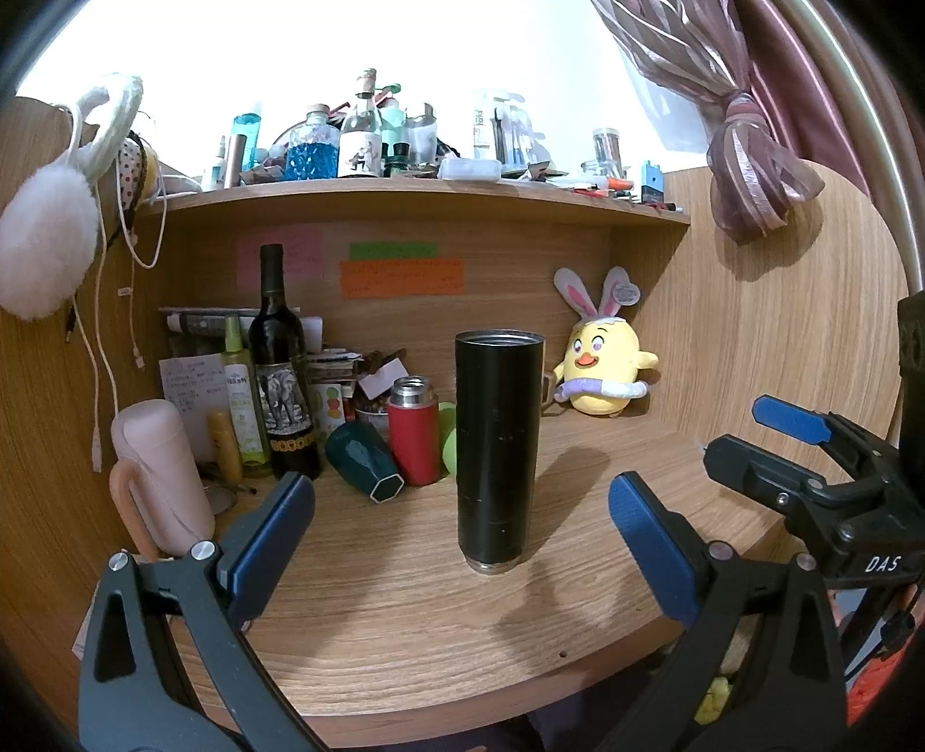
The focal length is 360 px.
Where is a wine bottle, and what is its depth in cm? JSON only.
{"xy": [284, 370], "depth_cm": 36.6}
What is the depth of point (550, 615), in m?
0.234
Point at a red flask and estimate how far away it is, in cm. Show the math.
Pixel: (412, 431)
Edge pixels: (389, 433), (440, 429)
Size in the image = √((440 - 389)² + (433 - 429)²) = 51 px
Physical size ≈ 6.0 cm
Depth = focal length × physical size / size in the image = 360 × 6.0 / 51 = 42.4 cm
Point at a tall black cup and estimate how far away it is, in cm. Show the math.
Pixel: (498, 452)
Edge pixels: (457, 452), (537, 452)
Size in the image = 537 - 457 = 80 px
Physical size ≈ 5.9 cm
Depth = focal length × physical size / size in the image = 360 × 5.9 / 80 = 26.6 cm
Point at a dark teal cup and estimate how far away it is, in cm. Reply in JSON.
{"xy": [363, 459], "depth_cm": 38.3}
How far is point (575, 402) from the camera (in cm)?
61.8
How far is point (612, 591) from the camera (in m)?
0.249
